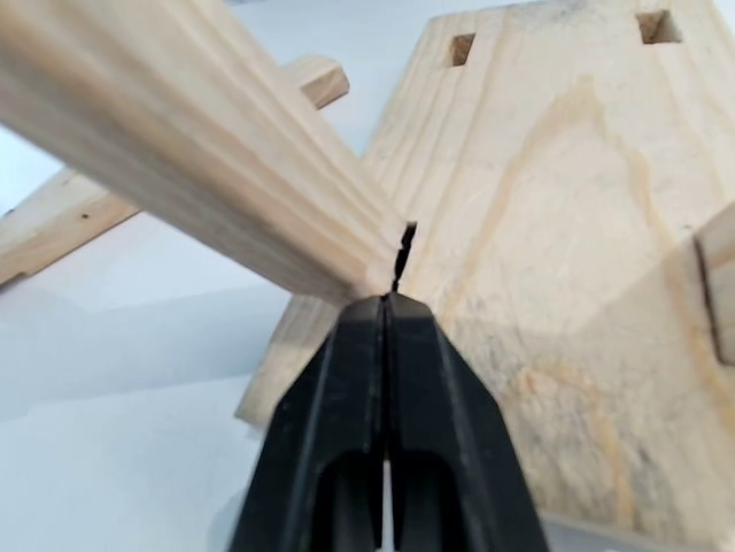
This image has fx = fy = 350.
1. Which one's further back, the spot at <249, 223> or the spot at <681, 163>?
the spot at <681, 163>
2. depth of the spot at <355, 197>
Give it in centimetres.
9.3 centimeters
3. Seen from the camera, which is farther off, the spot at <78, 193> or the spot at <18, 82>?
the spot at <78, 193>
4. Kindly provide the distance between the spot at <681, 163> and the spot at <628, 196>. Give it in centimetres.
2.0 centimeters
